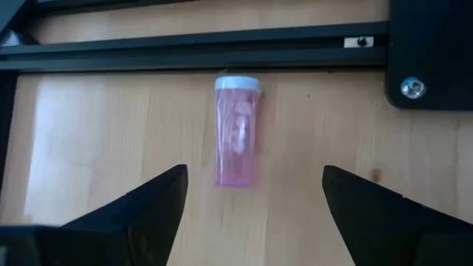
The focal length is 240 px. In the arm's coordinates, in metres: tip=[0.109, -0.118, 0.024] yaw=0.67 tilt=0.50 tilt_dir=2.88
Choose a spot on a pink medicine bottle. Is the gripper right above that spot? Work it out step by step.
Pink medicine bottle: at (238, 131)
Where the gripper would land: (274, 164)
Error right in the picture ≈ -0.021 m
Error up in the picture ≈ 0.020 m
Picture right, in the arm's axes = (cos(yaw), sin(yaw)) = (cos(0.67), sin(0.67)) = (0.784, 0.621)
Picture up, in the arm's axes = (-sin(yaw), cos(yaw)) = (-0.621, 0.784)
Move = error right · picture right + error up · picture up = -0.021 · (0.784, 0.621) + 0.020 · (-0.621, 0.784) = (-0.029, 0.003) m
Goal = tip + move = (0.109, -0.118) + (-0.029, 0.003) = (0.080, -0.115) m
Length of the move = √((-0.029)² + 0.003²) = 0.029 m
Lined up (within 0.02 m)? 0.029 ≥ 0.02, so no
